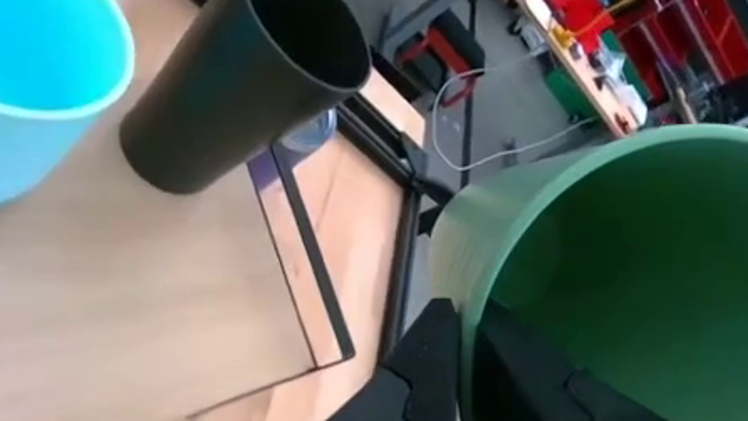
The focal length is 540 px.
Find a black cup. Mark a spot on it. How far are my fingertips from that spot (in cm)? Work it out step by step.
Where the fingertips would meet: pixel (459, 320), depth: about 10.9 cm
Black cup: pixel (267, 62), depth: about 22.6 cm
Forward = object depth - fingertip depth = 22.6 - 10.9 = 11.7 cm
Right of the fingertips: about -6.9 cm
Down from the fingertips: about -8.7 cm
Straight-line distance = sqrt(forward^2 + right^2 + down^2) = sqrt(11.7^2 + (-6.9)^2 + (-8.7)^2) = 16.1 cm
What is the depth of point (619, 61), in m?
2.856
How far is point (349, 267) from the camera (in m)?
0.620
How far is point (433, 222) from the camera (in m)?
0.800
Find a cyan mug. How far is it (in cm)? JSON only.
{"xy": [4, 54], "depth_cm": 23.6}
